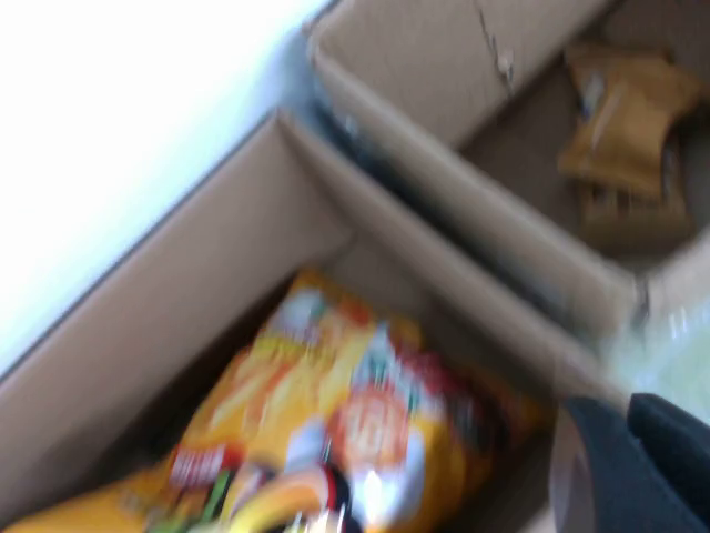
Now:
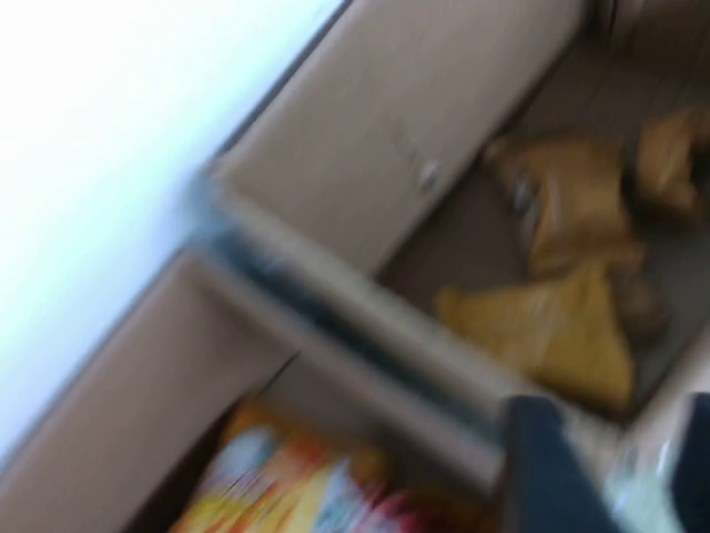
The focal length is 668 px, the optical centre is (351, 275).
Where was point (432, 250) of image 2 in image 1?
[494, 139]
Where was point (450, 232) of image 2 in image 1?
[515, 123]
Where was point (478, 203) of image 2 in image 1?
[546, 97]
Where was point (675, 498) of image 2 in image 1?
on the gripper
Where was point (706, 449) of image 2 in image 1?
on the gripper
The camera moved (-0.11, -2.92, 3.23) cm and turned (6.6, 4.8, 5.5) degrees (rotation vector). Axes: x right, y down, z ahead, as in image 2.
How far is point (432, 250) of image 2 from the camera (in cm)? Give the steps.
In image 1: (494, 139)
Lens distortion: small
Without the rotation = (494, 139) rotated by (-6.6, -4.8, -5.5) degrees = (425, 209)
Shift in y = 209 - 250 = -41 px
Pixels from centre = 209 - 275 = -66 px
Depth = (focal length * move down - pixels from centre * move ahead) / shift = (668 * (-2.92) - (-66) * 3.23) / (-41) = (-1950.56 - (-213.18)) / (-41) = -1737.38 / (-41) = 42.4 cm
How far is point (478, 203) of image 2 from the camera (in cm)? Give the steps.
In image 1: (546, 97)
Lens distortion: small
Without the rotation = (546, 97) rotated by (-6.6, -4.8, -5.5) degrees = (469, 166)
Shift in y = 166 - 203 = -37 px
Pixels from centre = 166 - 275 = -109 px
Depth = (focal length * move down - pixels from centre * move ahead) / shift = (668 * (-2.92) - (-109) * 3.23) / (-37) = (-1950.56 - (-352.07)) / (-37) = -1598.49 / (-37) = 43.2 cm
